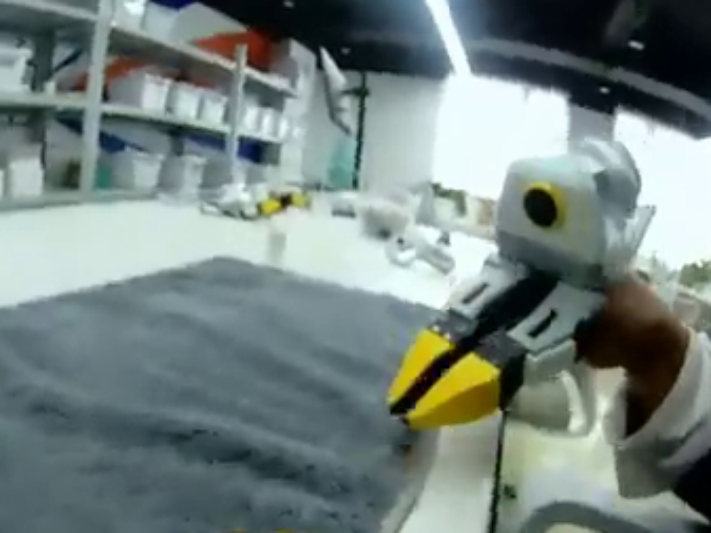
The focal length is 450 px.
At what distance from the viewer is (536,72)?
516.5 cm

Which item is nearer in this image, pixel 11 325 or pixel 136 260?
pixel 11 325

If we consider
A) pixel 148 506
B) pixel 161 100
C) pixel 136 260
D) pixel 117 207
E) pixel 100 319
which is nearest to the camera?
pixel 148 506

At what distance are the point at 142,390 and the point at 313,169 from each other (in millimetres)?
5968

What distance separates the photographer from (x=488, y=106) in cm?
562.3

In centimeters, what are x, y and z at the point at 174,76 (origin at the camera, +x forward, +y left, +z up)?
(357.8, 152.4, 178.8)

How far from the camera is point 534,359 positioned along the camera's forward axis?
0.695 ft

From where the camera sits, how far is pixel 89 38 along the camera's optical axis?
238.4 cm

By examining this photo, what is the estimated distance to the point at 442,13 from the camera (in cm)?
355.7

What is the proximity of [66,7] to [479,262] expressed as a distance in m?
2.477

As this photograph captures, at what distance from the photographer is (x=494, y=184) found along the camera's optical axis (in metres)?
5.686

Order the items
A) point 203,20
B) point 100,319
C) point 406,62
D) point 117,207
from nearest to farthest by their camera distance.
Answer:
point 100,319, point 117,207, point 203,20, point 406,62

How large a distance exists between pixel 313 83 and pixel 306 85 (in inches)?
11.72

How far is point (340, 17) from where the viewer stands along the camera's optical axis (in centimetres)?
459.8

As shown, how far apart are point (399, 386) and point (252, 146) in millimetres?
4875

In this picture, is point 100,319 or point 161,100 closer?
point 100,319

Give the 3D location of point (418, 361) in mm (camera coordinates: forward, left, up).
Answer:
(229, -34, -48)

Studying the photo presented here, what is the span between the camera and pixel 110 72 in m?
2.917

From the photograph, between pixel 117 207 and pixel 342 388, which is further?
pixel 117 207

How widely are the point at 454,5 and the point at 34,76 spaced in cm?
394.8

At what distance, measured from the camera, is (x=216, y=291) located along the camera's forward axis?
43.7cm

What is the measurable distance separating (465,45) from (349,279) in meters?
5.226

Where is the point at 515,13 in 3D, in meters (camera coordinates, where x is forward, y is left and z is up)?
(3.925, -1.792, 2.649)
